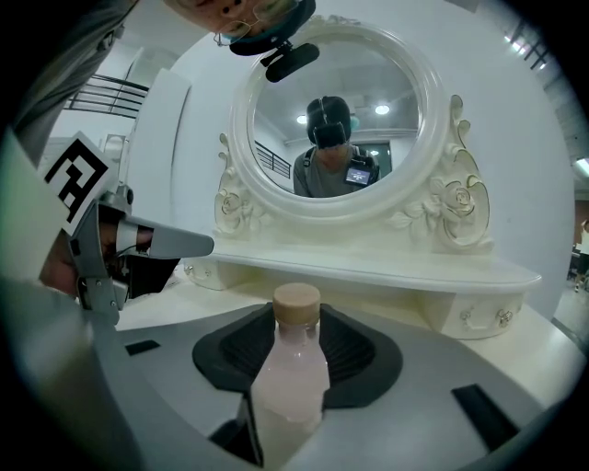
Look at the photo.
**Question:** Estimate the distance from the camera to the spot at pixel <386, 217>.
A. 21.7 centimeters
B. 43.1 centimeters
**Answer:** A

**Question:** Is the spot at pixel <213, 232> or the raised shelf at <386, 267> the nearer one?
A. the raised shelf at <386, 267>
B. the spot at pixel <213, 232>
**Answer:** A

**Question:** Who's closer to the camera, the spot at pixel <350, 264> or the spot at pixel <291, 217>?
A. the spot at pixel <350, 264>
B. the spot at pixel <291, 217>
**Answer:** A

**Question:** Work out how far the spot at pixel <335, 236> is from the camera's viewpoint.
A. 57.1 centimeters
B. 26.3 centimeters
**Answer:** B

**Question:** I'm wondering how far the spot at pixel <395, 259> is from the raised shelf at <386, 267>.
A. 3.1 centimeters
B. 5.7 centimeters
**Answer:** B

